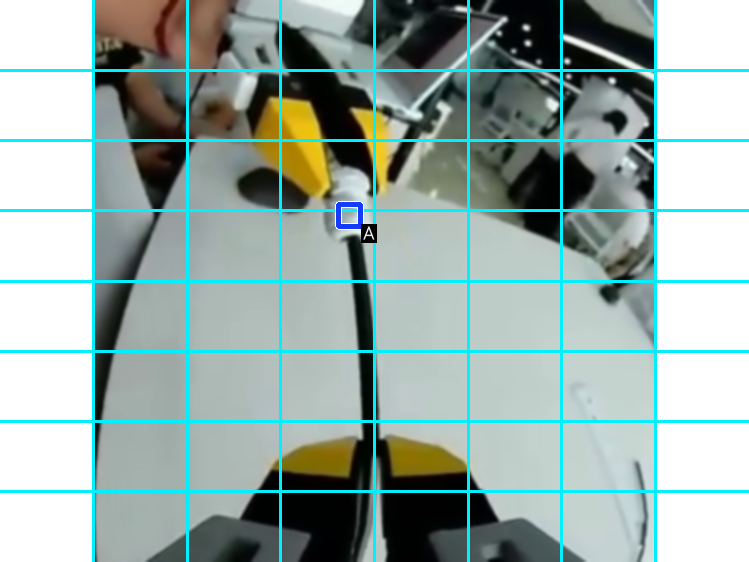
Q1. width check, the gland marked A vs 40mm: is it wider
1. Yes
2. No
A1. 2

